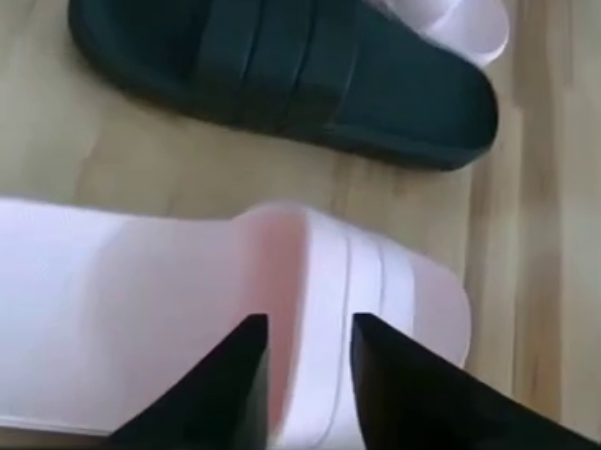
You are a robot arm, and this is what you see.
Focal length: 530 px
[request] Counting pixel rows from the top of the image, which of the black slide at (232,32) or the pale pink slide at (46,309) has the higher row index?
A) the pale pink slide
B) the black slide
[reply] A
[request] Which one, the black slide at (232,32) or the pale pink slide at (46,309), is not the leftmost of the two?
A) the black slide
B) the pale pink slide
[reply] A
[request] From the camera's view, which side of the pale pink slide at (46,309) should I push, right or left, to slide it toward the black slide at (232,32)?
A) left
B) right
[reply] A
